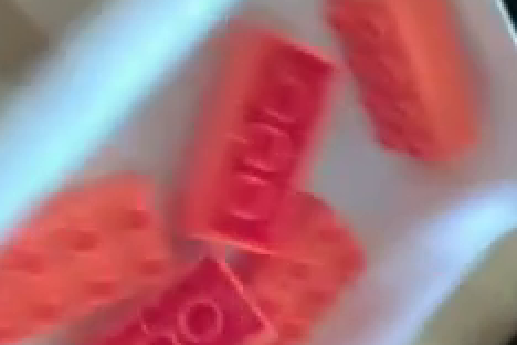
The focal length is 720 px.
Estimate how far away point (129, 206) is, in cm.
21.7
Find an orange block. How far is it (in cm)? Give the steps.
Position in the image: (392, 21)
Edge pixels: (359, 84), (463, 40)
Apparent size = √((463 − 359)² + (84 − 40)²) = 113 px
Real size ≈ 3.6 cm
Depth = focal length × real size ÷ apparent size = 720 × 3.6 ÷ 113 = 22.9 cm
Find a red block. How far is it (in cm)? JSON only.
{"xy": [299, 279], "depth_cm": 24.3}
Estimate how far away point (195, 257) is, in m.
0.23
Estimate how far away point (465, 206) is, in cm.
24.1
